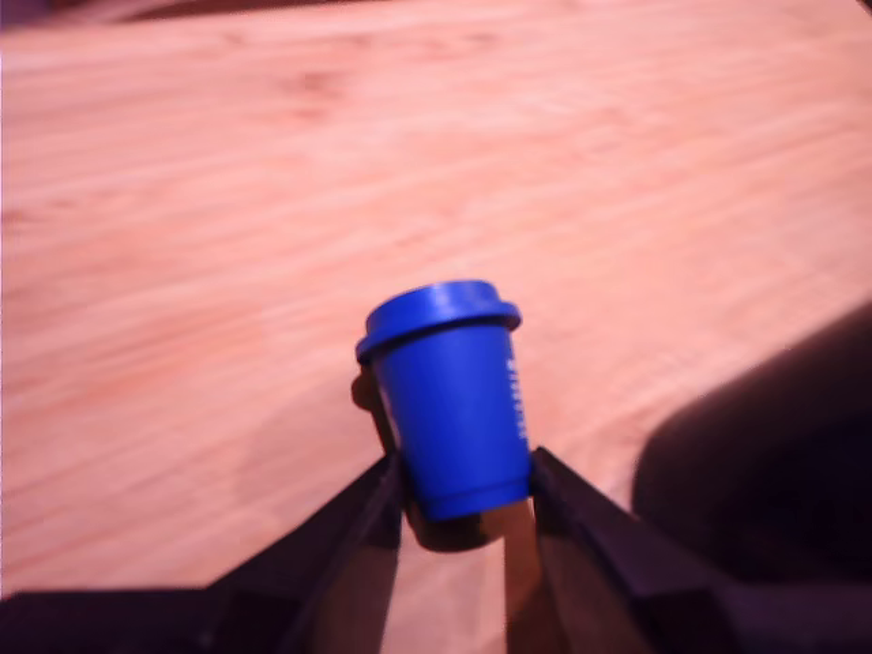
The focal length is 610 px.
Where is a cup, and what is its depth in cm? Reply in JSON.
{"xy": [438, 344], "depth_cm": 11.7}
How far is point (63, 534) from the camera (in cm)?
11.8
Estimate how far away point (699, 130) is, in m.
0.223
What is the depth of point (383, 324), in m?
0.120
